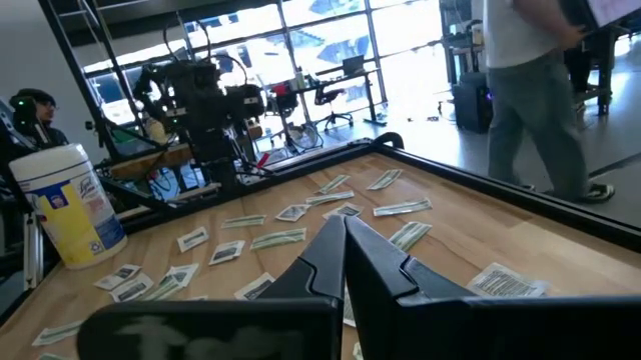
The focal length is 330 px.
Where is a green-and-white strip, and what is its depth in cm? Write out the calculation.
Pixel: (287, 236)
Edges: (252, 244), (305, 233)
Size in pixels = √((305 - 252)² + (244 - 233)²) = 54 px
Physical size ≈ 8.7 cm
Distance = focal length · physical size / size in pixels = 330 · 8.7 / 54 = 53.2 cm
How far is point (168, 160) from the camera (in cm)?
163.5
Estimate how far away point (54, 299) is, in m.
0.51
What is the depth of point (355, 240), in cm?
8.8
